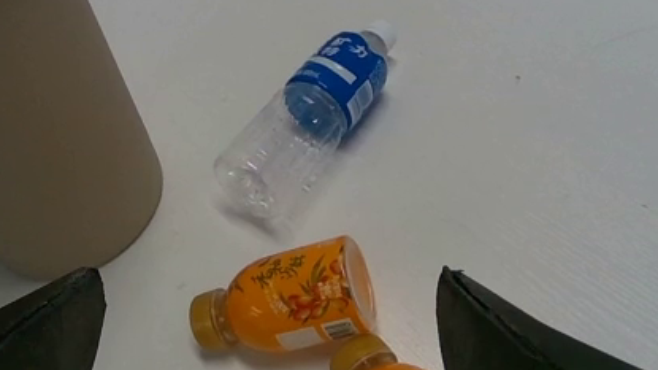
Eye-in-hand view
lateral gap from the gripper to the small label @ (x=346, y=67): 4 centimetres to the right
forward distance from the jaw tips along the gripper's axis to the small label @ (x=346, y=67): 32 centimetres
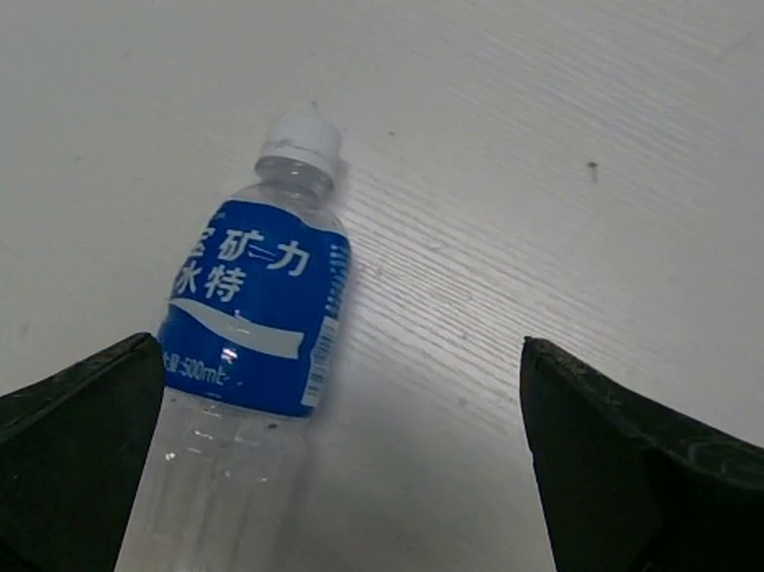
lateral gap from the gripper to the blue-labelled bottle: 3 centimetres to the left
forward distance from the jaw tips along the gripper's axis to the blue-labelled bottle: 4 centimetres
